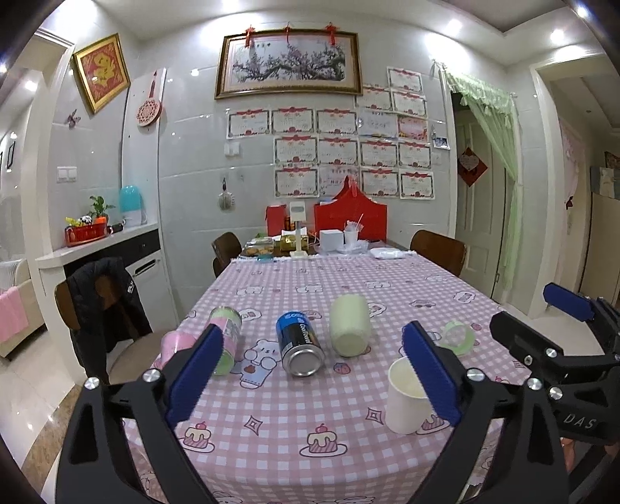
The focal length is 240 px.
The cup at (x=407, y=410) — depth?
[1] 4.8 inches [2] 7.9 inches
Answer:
2
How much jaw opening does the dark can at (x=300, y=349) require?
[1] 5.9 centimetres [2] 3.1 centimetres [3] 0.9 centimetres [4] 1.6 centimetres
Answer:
1
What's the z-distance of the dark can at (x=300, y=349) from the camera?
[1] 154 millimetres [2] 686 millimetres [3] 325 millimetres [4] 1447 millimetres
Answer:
3
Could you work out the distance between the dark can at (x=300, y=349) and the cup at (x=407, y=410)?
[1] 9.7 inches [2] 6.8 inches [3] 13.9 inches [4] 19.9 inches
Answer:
2
